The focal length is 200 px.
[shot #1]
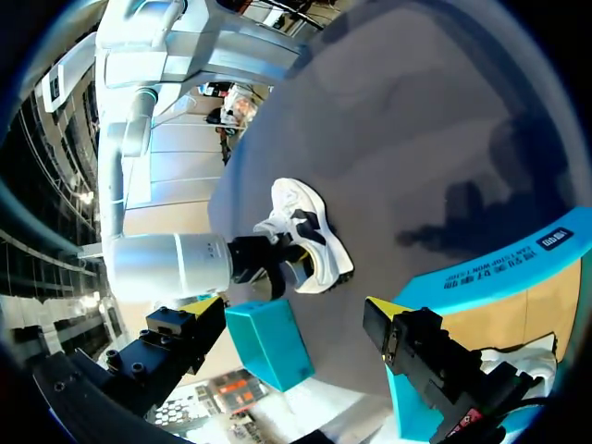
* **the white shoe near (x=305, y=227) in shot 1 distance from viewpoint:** 397 mm.
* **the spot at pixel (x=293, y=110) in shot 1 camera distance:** 469 mm.
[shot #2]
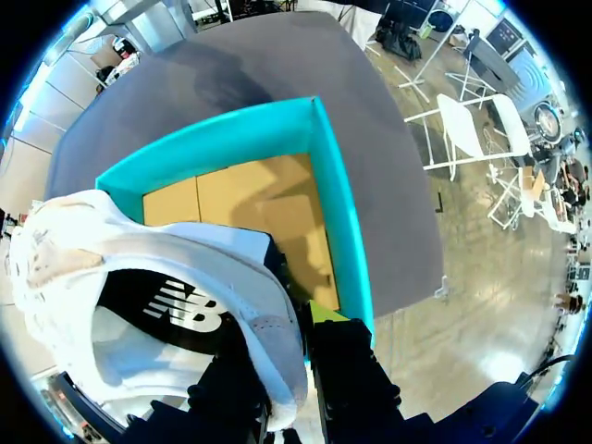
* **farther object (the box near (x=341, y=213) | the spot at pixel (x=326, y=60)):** The spot at pixel (x=326, y=60).
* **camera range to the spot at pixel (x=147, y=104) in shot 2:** 351 mm.
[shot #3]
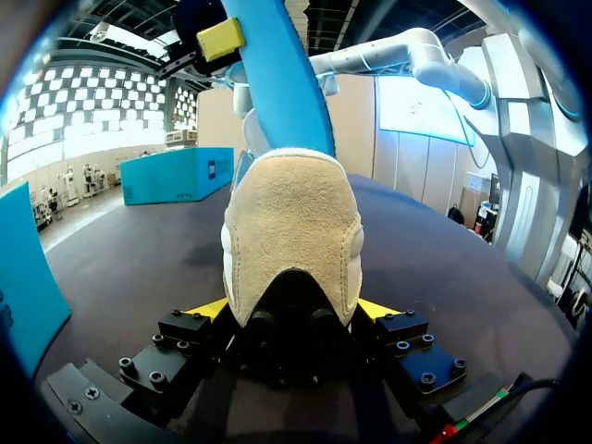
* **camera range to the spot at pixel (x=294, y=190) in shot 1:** 440 mm.
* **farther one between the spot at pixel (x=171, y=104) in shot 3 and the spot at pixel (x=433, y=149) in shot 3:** The spot at pixel (x=171, y=104) in shot 3.
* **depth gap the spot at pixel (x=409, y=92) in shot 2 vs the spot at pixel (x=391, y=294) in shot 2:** 874 mm.
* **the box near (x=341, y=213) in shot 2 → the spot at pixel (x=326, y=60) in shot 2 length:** 428 mm.
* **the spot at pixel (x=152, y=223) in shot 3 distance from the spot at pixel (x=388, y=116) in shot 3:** 2145 mm.
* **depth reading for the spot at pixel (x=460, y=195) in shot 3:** 2092 mm.
